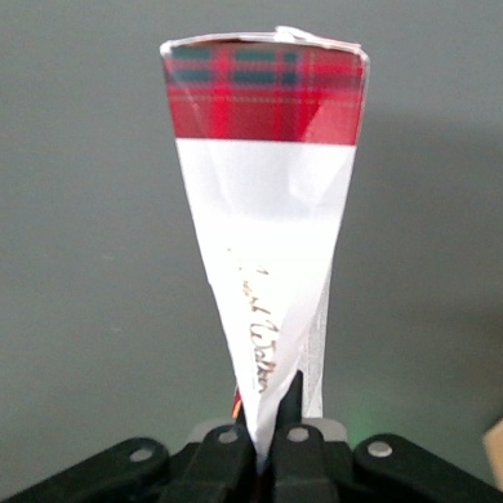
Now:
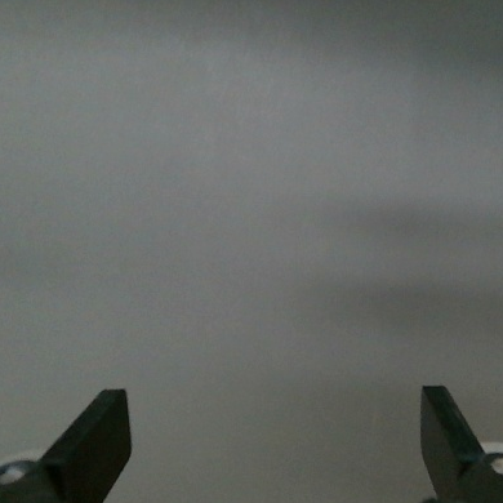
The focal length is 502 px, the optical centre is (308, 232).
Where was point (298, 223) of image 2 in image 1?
[347, 34]
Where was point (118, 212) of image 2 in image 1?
[154, 19]
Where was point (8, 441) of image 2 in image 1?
[50, 265]
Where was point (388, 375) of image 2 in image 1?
[428, 200]
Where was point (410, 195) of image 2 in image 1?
[468, 3]
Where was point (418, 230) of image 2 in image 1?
[472, 43]
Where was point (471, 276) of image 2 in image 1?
out of view
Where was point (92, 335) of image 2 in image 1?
[130, 157]
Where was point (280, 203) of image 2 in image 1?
[329, 10]
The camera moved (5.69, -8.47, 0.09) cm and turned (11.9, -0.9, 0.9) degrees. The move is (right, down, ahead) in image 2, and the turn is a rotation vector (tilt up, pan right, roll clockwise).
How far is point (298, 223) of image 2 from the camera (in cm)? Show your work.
Same point in image 1: (347, 34)
Lens distortion: small
Corrected for the turn = (347, 34) rotated by (-11.9, 0.9, -0.9) degrees = (350, 146)
Disparity in y = 146 - 223 = -77 px
Pixels from centre = 146 - 232 = -86 px
Depth = (focal length * move down - pixels from centre * move ahead) / disparity = (502 * (-8.47) - (-86) * 0.09) / (-77) = (-4251.94 - (-7.74)) / (-77) = -4244.2 / (-77) = 55.1 cm
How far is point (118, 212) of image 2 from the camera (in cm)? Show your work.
Same point in image 1: (154, 19)
Lens distortion: small
Corrected for the turn = (154, 19) rotated by (-11.9, 0.9, -0.9) degrees = (169, 136)
Disparity in y = 136 - 212 = -76 px
Pixels from centre = 136 - 232 = -96 px
Depth = (focal length * move down - pixels from centre * move ahead) / disparity = (502 * (-8.47) - (-96) * 0.09) / (-76) = (-4251.94 - (-8.64)) / (-76) = -4243.3 / (-76) = 55.8 cm
